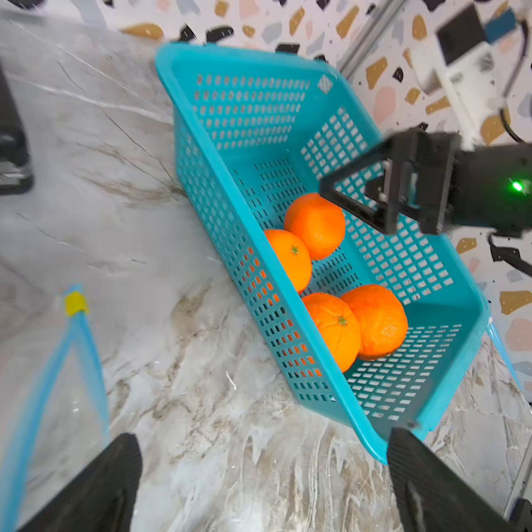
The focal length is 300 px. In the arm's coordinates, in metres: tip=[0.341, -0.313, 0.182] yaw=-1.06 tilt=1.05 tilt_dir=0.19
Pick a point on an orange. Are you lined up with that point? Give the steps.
Orange: at (315, 222)
Going straight down, the gripper lands at: (155, 448)
Error right in the image ≈ 0.118 m
Error up in the image ≈ 0.199 m
Image right, in the arm's axes = (cos(yaw), sin(yaw)) = (cos(-1.06), sin(-1.06)) = (0.489, -0.872)
Image up, in the arm's axes = (-sin(yaw), cos(yaw)) = (0.872, 0.489)
Move = error right · image right + error up · image up = 0.118 · (0.489, -0.872) + 0.199 · (0.872, 0.489) = (0.231, -0.006) m
Target = tip + move = (0.341, -0.313) + (0.231, -0.006) = (0.572, -0.319) m
Distance to move = √(0.231² + (-0.006)²) = 0.231 m
Lined up (within 0.02 m)? 0.231 ≥ 0.02, so no
